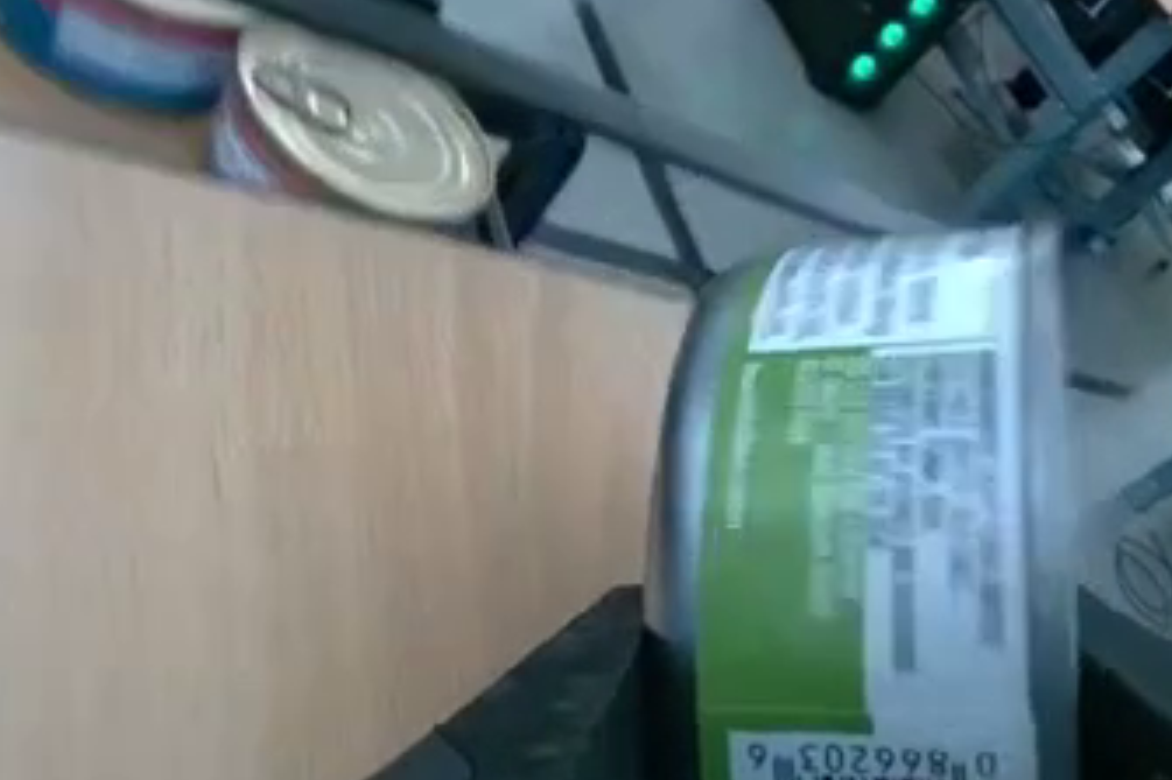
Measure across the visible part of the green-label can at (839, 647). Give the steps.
Real size ≈ 3.3 cm
Edge pixels: (649, 650), (1079, 645)
Size in pixels = √((1079 - 649)² + (650 - 645)²) = 430 px
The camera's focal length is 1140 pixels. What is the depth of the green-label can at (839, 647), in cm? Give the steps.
Distance from the camera = focal length · real size / size in pixels = 1140 · 3.3 / 430 = 8.7 cm
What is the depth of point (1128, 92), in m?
3.013
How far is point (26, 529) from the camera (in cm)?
11.7
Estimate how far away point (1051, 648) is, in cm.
8.4
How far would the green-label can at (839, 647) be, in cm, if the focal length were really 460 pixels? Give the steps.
Distance from the camera = focal length · real size / size in pixels = 460 · 3.3 / 430 = 3.5 cm
